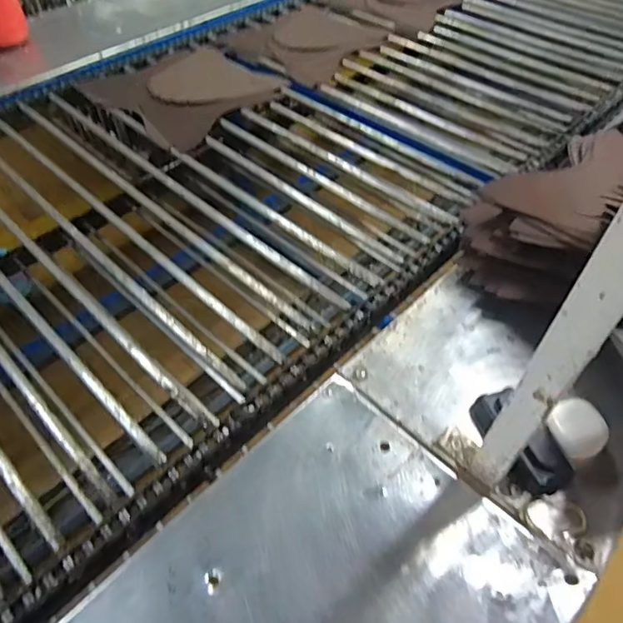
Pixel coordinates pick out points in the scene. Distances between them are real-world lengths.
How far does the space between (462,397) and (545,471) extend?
0.109m

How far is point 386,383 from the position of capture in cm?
55.6

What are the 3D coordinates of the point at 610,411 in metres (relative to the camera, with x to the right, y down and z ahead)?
(0.312, 0.104, 0.528)

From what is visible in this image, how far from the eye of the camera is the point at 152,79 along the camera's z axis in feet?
3.317

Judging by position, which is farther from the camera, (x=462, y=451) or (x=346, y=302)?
(x=346, y=302)

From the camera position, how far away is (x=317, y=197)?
0.791 m

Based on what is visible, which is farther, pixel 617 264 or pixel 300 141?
pixel 300 141

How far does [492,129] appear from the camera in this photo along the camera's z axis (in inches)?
36.02

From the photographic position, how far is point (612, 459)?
504mm

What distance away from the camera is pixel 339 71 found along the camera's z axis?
42.08 inches

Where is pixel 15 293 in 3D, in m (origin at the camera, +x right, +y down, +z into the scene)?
(-0.383, -0.023, 0.654)

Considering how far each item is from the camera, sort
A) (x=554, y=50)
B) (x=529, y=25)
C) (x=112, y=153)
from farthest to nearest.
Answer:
1. (x=529, y=25)
2. (x=554, y=50)
3. (x=112, y=153)

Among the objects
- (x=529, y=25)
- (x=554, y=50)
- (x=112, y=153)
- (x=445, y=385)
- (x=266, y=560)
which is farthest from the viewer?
(x=529, y=25)

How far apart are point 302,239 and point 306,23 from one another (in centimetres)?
76.3

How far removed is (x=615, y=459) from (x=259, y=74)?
0.913m

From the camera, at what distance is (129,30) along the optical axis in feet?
3.725

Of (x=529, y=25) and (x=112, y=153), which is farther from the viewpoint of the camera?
(x=529, y=25)

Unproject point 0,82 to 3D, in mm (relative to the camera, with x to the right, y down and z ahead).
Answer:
(-629, -464, 1023)

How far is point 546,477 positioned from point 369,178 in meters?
0.531

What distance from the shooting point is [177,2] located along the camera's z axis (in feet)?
4.179

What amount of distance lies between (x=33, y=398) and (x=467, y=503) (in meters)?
0.471

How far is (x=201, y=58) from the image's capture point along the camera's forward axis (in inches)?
41.81

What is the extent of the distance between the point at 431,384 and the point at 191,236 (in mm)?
405
